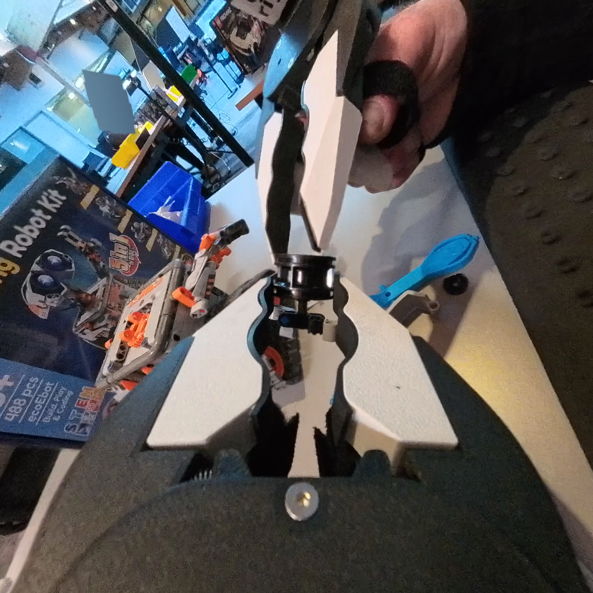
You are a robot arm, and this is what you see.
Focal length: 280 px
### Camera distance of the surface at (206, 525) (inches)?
About 1.8 inches.

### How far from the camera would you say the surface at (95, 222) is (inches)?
About 14.9 inches.

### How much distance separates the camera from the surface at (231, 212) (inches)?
About 20.8 inches.

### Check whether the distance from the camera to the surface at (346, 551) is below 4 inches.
Yes.

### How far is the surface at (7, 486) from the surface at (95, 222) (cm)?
About 126.9 centimetres.

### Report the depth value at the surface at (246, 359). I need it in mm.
About 84 millimetres.

